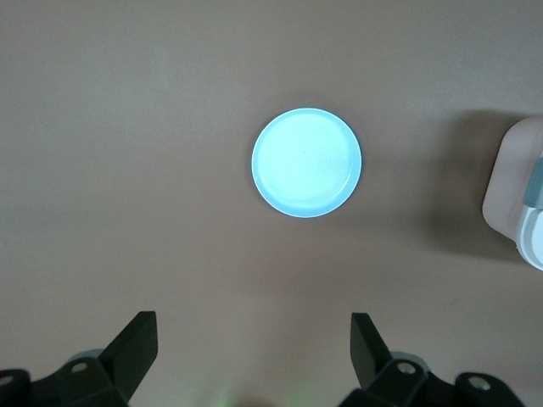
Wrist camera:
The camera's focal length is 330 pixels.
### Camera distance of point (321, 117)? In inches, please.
roughly 21.4 inches

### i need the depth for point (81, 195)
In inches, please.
roughly 23.6 inches

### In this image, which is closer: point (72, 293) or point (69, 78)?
point (69, 78)

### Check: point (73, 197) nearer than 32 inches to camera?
yes

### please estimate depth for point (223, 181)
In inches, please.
roughly 23.1 inches

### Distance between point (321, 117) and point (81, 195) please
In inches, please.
roughly 17.9 inches

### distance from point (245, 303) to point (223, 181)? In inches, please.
roughly 9.6 inches

